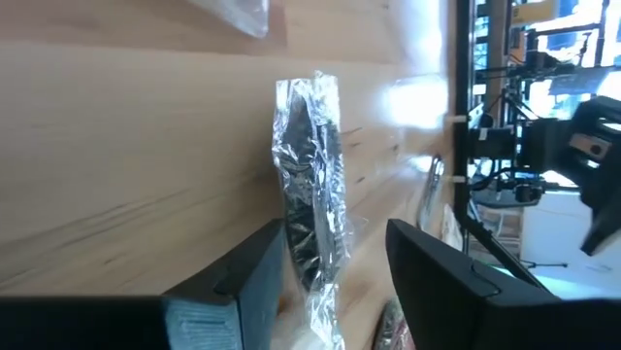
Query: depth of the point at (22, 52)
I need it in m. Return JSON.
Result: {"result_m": 0.070}
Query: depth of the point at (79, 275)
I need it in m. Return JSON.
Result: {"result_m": 0.082}
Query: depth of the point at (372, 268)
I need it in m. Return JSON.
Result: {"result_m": 0.257}
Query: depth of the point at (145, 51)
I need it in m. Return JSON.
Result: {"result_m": 0.093}
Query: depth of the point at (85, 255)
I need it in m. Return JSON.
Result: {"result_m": 0.083}
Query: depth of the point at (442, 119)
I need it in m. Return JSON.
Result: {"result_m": 0.456}
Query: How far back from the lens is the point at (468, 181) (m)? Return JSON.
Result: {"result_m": 0.555}
